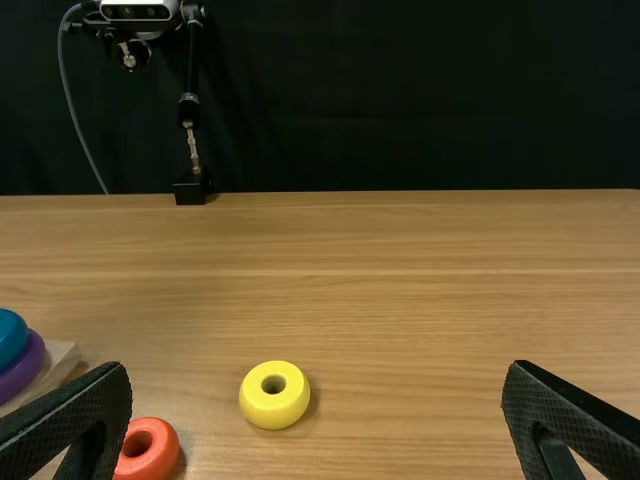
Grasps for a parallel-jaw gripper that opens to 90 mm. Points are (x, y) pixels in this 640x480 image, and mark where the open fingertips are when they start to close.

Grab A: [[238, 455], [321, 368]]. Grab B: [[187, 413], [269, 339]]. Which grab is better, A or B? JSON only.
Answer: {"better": "A", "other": "misses"}

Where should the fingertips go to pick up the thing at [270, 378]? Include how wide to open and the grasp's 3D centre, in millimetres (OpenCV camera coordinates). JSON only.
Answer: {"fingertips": [[226, 411], [325, 393]], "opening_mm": 70, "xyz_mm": [-26, 113, 273]}

